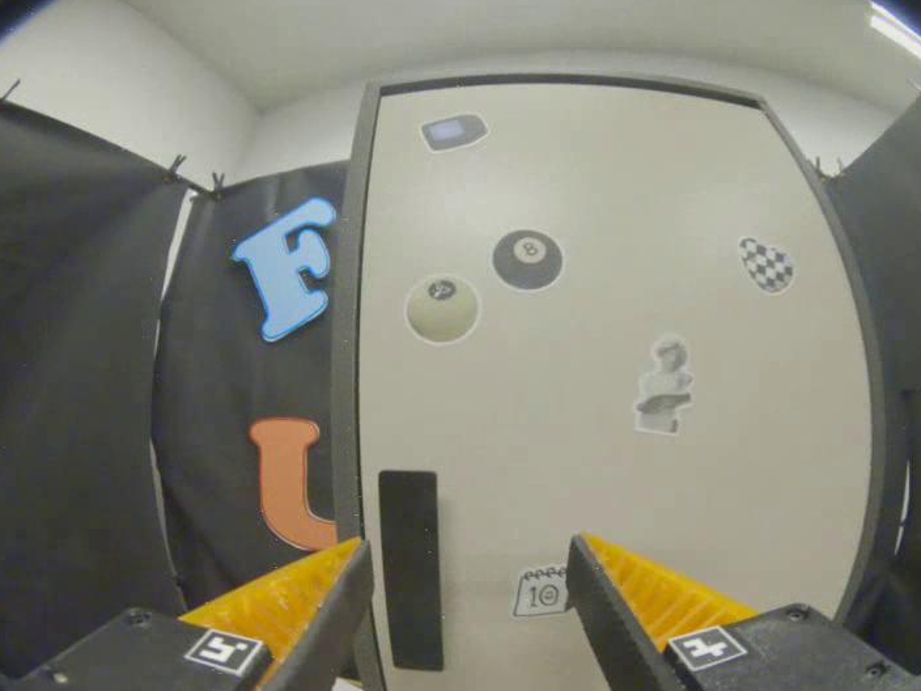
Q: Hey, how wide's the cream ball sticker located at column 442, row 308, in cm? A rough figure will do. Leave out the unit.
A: 4
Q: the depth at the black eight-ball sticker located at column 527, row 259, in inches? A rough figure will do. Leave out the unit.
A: 9
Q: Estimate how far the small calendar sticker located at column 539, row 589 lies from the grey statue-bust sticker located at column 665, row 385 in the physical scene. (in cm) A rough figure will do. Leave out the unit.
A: 15
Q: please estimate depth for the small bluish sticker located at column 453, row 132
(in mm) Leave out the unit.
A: 264
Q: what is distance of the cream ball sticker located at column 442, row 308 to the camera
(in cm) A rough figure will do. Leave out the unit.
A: 24
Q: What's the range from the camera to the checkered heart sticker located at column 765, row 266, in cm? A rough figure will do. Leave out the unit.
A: 22
